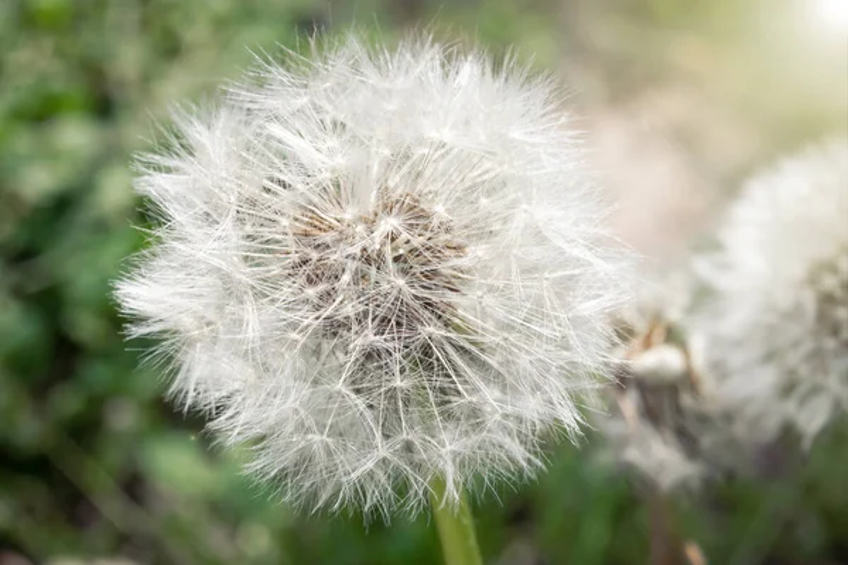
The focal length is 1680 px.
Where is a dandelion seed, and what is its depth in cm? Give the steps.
Position in the image: (380, 271)
Edge pixels: (156, 229), (605, 318)
Apparent span = √((605 − 156)² + (318 − 229)²) = 458 px
Real span ≈ 4.4 cm
Distance = focal length × real span ÷ apparent span = 1680 × 4.4 ÷ 458 = 16.1 cm
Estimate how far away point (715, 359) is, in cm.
19.6
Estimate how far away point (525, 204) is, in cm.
16.4
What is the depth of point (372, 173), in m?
0.163
